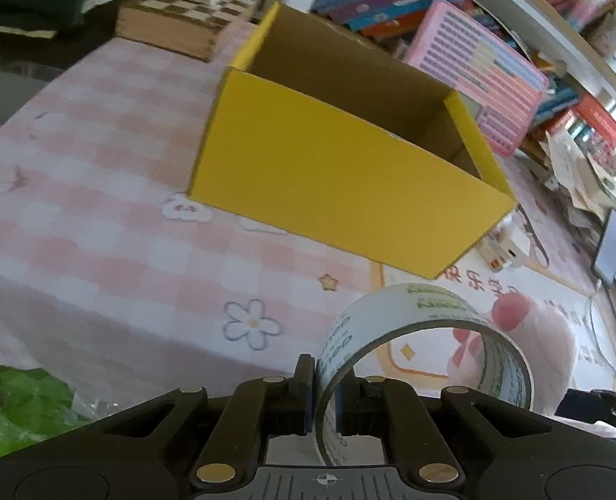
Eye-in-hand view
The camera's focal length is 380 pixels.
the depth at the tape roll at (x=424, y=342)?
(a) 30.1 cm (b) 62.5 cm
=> a
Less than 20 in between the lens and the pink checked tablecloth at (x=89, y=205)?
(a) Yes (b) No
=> a
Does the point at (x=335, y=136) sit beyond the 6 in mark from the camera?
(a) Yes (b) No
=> a
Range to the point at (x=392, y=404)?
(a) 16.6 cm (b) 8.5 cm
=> b
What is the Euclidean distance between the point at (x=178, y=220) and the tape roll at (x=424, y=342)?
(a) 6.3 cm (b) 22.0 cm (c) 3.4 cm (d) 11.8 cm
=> b
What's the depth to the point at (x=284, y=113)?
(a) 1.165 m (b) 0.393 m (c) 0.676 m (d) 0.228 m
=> d
